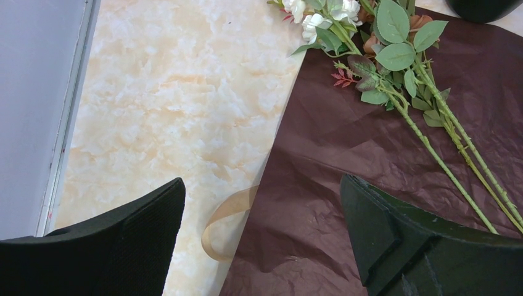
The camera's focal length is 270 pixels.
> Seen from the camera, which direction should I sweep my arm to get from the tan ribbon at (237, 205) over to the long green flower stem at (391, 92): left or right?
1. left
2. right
2.
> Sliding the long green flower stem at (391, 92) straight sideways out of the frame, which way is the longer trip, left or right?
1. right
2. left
2.
